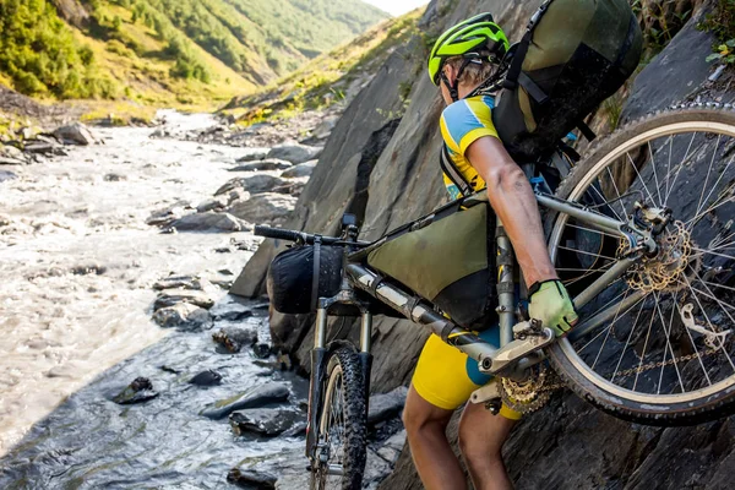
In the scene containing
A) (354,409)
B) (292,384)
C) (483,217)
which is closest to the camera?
(483,217)

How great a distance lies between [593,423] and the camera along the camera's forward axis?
369 centimetres

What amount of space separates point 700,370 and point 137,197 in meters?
20.4

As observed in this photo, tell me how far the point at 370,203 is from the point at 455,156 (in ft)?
17.1

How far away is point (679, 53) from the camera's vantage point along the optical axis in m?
4.49

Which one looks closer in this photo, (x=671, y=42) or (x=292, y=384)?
(x=671, y=42)

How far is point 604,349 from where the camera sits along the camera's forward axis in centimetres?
366

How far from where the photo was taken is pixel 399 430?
623 cm

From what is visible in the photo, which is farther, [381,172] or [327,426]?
[381,172]

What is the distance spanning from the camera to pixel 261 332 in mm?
10531

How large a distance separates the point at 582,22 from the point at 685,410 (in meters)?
1.57

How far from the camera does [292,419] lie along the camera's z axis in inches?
293

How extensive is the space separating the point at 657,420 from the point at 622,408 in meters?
0.14

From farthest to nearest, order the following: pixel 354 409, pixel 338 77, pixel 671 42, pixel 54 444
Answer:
pixel 338 77 → pixel 54 444 → pixel 671 42 → pixel 354 409

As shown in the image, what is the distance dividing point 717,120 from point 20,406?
25.2 ft

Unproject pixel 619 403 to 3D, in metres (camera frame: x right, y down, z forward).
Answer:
(0.96, 0.60, 2.78)

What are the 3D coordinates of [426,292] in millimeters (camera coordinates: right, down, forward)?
(279, 221, 3424)

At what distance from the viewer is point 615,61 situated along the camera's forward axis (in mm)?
3037

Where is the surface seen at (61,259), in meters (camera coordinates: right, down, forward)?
(-6.07, 0.28, 14.48)

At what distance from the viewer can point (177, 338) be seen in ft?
34.0

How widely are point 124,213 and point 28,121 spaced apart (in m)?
22.0

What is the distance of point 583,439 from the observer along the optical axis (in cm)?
371

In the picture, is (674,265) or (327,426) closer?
(674,265)
